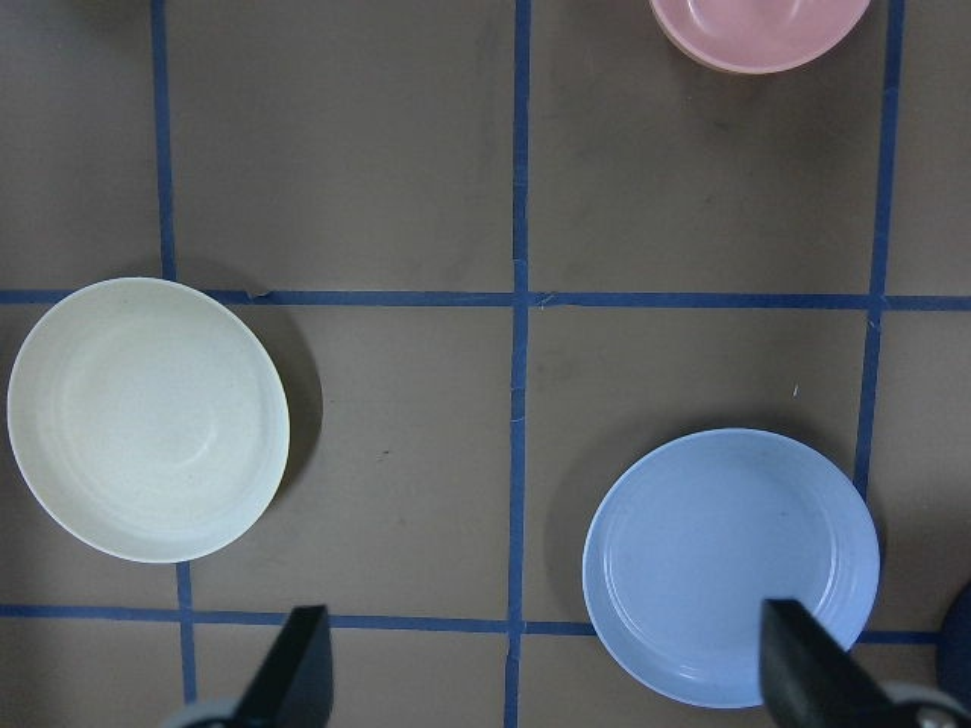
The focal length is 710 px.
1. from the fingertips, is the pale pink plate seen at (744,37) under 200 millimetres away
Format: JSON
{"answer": false}
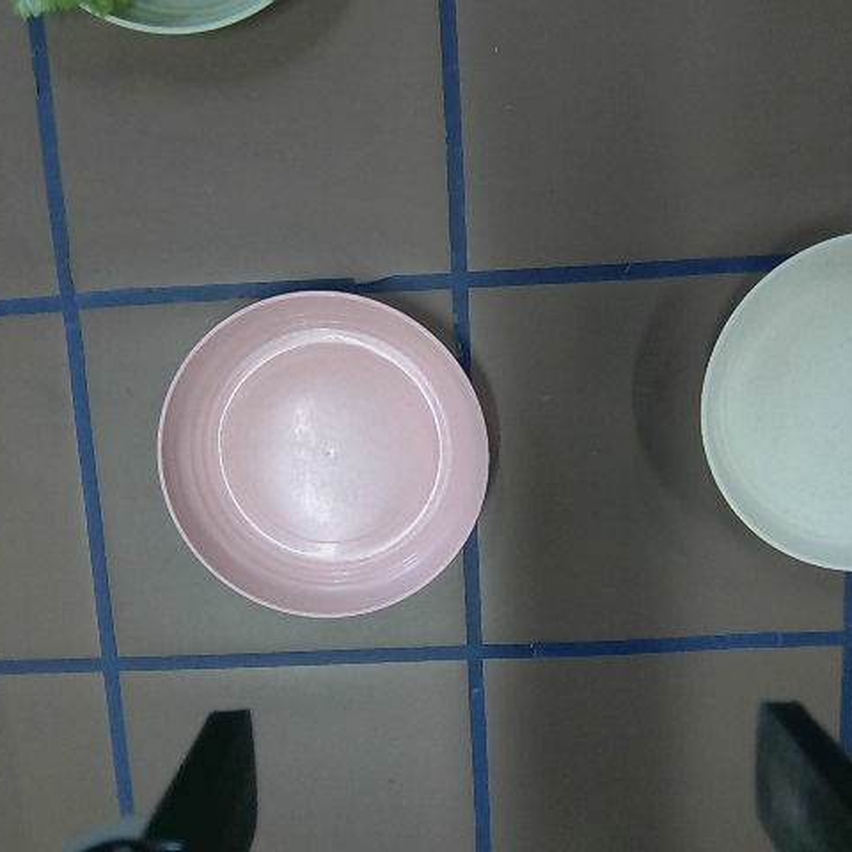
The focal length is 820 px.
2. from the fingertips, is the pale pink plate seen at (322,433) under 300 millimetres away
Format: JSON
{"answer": false}
